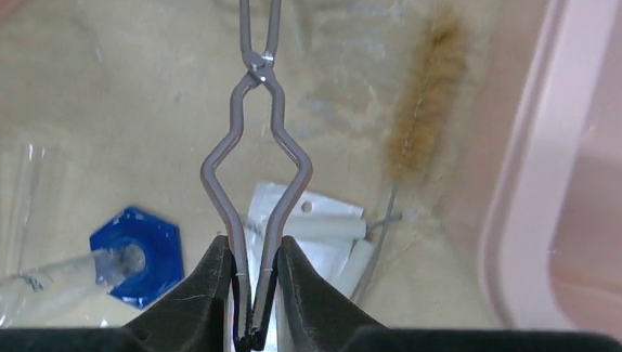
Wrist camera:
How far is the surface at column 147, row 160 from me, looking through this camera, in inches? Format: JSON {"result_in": 10.2}
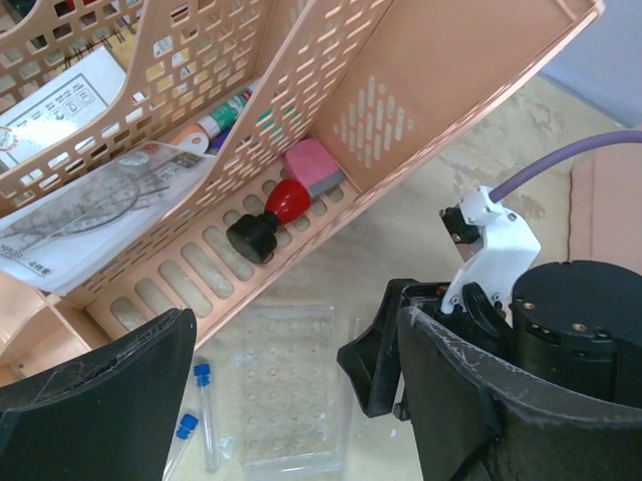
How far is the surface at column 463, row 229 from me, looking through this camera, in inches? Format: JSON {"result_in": 10.5}
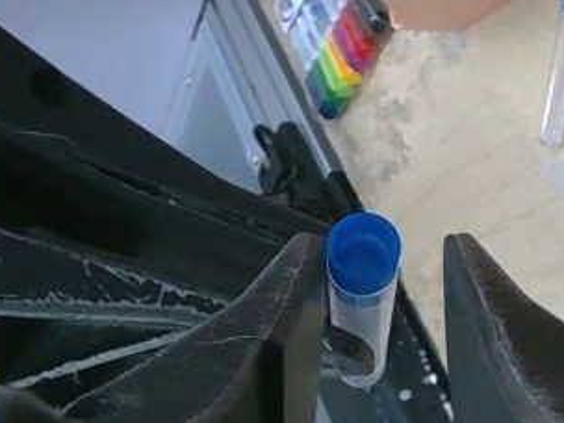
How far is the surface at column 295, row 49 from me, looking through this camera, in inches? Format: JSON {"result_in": 24.9}
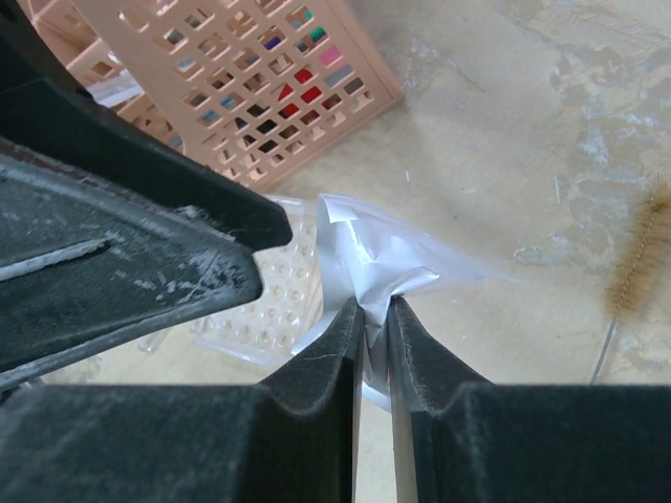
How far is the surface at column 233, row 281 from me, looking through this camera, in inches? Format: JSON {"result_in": 4.3}
